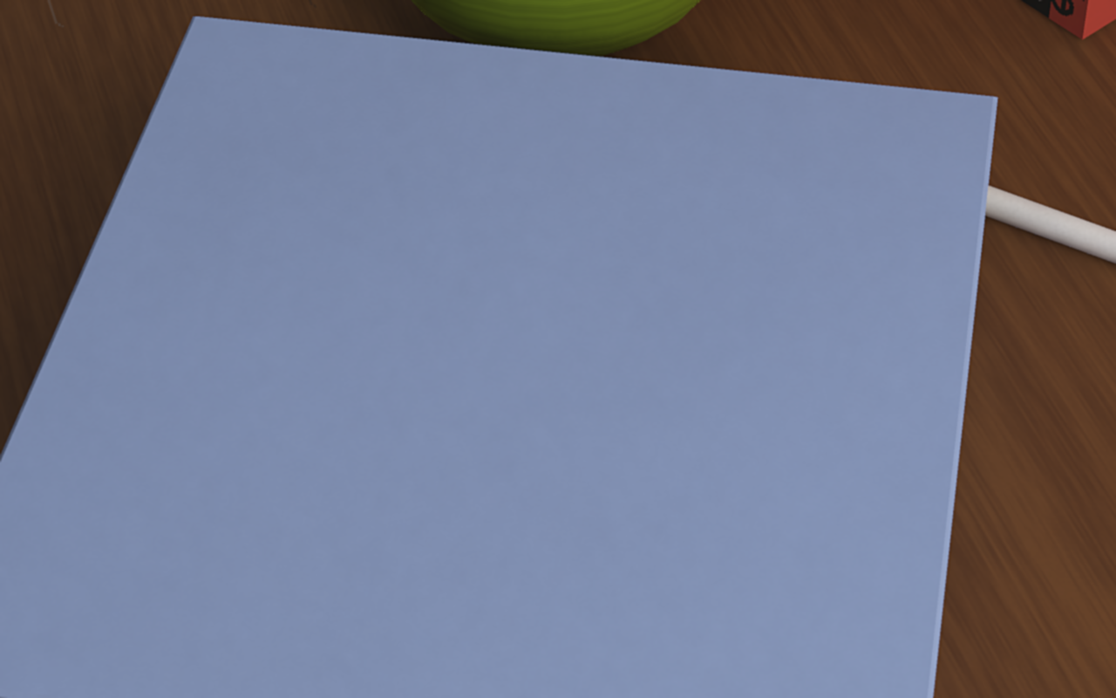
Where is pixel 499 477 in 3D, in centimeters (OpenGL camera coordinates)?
(-0.9, -2.0, -40.5)

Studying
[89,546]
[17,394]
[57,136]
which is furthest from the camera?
[57,136]

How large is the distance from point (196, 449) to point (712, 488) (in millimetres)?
80

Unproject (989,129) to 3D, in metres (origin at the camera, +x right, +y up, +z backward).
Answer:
(0.074, 0.038, -0.457)

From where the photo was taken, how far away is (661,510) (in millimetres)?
400

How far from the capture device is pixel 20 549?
397mm

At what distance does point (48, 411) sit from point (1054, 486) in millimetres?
172

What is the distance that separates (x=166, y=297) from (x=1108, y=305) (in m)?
0.174

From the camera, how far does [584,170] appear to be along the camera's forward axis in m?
0.453

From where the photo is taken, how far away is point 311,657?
0.382 meters

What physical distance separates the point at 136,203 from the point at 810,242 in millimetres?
113

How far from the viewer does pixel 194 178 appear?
0.454 m

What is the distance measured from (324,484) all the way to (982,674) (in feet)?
0.369

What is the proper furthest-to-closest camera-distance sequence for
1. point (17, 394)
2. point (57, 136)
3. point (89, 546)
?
point (57, 136), point (17, 394), point (89, 546)

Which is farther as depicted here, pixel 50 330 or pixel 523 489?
pixel 50 330

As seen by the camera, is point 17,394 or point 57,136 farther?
point 57,136

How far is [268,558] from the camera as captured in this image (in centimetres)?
39.5

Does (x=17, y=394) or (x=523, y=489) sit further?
(x=17, y=394)

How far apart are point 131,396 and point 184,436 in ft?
0.042

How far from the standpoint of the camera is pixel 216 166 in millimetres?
456

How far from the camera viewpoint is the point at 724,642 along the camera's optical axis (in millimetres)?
382

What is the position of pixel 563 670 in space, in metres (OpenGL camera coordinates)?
(0.001, -0.046, -0.379)

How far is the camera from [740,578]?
1.280 feet
